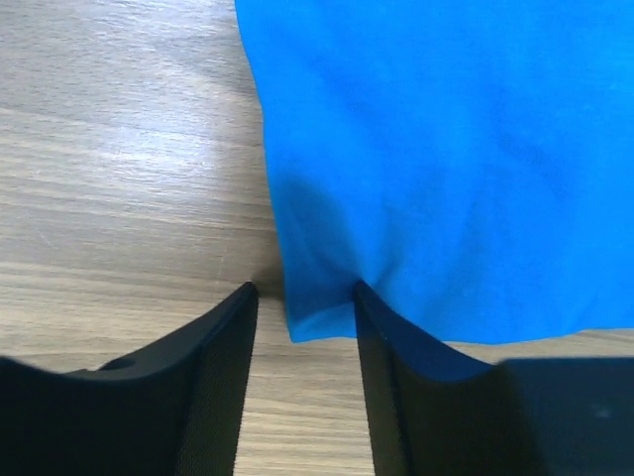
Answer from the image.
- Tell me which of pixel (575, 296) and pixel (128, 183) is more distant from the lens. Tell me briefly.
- Looks like pixel (575, 296).
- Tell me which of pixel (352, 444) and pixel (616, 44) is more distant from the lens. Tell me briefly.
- Looks like pixel (352, 444).
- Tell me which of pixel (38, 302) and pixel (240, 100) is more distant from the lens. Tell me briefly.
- Looks like pixel (38, 302).
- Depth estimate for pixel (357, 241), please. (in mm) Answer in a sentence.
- It's about 141 mm away.
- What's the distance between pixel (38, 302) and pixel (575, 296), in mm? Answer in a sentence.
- That's roughly 214 mm.
